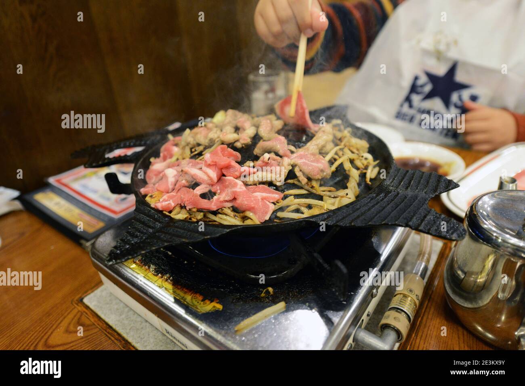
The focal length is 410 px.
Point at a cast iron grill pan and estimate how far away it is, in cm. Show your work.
Pixel: (363, 211)
Edges: (135, 211), (458, 185)
Apparent size = √((458 - 135)² + (211 - 185)²) = 324 px
Actual size ≈ 31.4 cm
Depth = focal length × actual size / apparent size = 410 × 31.4 / 324 = 39.7 cm
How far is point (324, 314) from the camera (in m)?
0.397
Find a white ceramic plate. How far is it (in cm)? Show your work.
Pixel: (430, 155)
Edges: (392, 144), (464, 165)
Apparent size = √((464 - 392)² + (165 - 144)²) = 75 px
Actual size ≈ 14.3 cm
Depth = focal length × actual size / apparent size = 410 × 14.3 / 75 = 78.2 cm
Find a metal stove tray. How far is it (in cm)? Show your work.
Pixel: (245, 299)
Edges: (106, 278), (381, 291)
Apparent size = √((381 - 106)² + (291 - 278)²) = 275 px
Actual size ≈ 28.3 cm
Depth = focal length × actual size / apparent size = 410 × 28.3 / 275 = 42.2 cm
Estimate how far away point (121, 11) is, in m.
0.757
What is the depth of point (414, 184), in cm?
43.9
